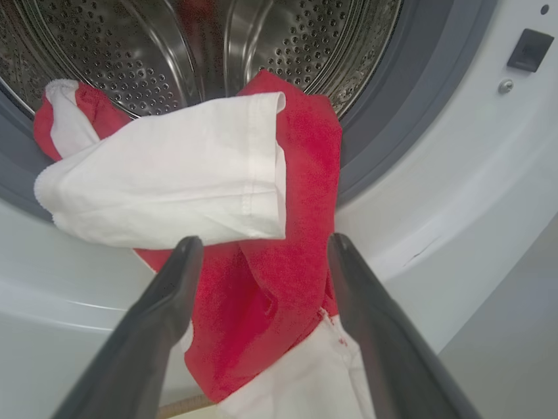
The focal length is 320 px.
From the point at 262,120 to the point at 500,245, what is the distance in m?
0.226

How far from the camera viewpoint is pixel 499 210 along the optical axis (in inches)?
9.55

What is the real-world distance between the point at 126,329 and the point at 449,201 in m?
0.241

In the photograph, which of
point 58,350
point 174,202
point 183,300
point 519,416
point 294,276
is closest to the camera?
point 183,300

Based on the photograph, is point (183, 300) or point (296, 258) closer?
point (183, 300)

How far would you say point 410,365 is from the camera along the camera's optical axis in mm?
62

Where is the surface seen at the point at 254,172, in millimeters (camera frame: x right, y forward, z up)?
(-14, 182, 21)

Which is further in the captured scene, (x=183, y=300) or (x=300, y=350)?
(x=300, y=350)

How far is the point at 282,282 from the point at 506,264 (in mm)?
222

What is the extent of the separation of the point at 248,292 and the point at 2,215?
0.542 feet

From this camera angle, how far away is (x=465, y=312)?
32.6 centimetres

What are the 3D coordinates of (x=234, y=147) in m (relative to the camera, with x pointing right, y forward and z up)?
(-0.026, 0.186, 0.036)

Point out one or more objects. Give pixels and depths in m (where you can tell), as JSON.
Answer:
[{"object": "hanging cloth", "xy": [257, 304], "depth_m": 0.207}, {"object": "steel drum", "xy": [171, 21]}, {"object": "washing machine", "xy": [467, 179], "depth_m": 0.237}]

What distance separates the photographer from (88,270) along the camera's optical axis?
0.749ft

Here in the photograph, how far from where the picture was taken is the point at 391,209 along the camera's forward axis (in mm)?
246

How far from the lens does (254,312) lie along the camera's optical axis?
0.208 metres

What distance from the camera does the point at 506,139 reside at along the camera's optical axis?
223 mm

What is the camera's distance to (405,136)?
8.24 inches
